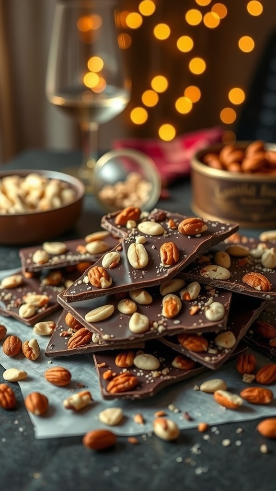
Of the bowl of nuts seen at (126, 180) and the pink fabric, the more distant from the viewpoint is the pink fabric.
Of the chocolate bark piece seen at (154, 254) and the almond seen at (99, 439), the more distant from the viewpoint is the chocolate bark piece.
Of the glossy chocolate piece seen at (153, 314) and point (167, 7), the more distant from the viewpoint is point (167, 7).
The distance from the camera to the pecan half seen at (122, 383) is 57.7 centimetres.
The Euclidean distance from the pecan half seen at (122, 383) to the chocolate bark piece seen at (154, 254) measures 10.2 centimetres.
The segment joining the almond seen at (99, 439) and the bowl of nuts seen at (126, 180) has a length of 40.6 centimetres.
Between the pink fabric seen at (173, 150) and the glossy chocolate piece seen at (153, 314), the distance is 47.4 centimetres.
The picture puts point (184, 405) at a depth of 57.5 centimetres.
